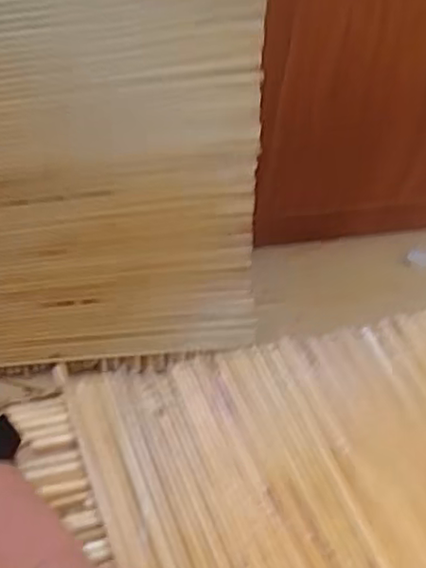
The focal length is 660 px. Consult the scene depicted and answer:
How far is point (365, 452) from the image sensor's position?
43.1 cm

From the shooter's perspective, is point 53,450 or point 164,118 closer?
point 53,450

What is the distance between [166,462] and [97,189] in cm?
45.7

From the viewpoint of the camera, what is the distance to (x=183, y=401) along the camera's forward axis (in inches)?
17.16

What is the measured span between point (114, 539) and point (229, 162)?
0.531 m

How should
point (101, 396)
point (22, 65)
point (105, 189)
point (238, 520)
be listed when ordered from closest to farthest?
point (238, 520) < point (101, 396) < point (22, 65) < point (105, 189)

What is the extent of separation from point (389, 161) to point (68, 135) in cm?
45.0

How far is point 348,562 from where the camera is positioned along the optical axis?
0.369 m

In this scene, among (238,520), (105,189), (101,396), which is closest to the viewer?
(238,520)

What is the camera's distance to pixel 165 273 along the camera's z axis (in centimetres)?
86.1

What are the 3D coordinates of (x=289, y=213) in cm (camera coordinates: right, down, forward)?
(11.0, -9.3, 103.5)

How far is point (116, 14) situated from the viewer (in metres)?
0.704

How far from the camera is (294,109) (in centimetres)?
93.7

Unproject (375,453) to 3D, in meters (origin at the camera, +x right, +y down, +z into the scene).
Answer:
(0.108, 0.114, 0.430)

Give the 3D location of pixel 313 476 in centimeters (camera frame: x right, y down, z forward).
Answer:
(6.5, 12.4, 41.2)

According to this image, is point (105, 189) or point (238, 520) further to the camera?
point (105, 189)

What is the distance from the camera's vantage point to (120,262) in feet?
2.762

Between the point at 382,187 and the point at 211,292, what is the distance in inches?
11.90

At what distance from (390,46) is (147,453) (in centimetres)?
65.1

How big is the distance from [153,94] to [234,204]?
0.506ft

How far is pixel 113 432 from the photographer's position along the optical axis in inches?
16.16

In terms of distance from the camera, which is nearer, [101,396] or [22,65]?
[101,396]

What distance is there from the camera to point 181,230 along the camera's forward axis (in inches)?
32.96
